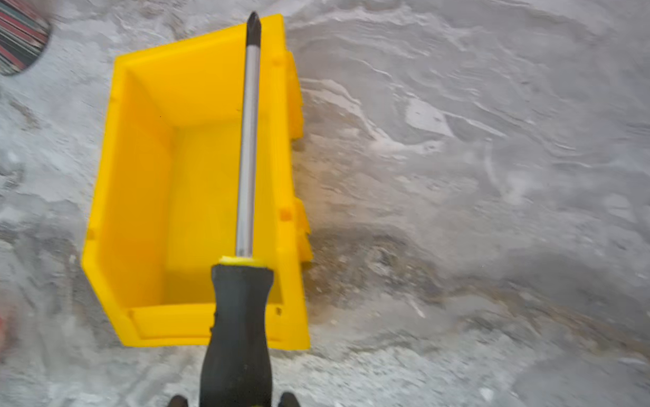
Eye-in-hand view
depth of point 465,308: 22.8 centimetres.
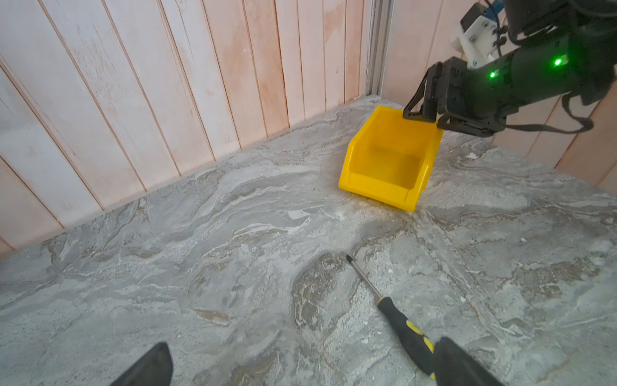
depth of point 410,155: 52.2 centimetres.
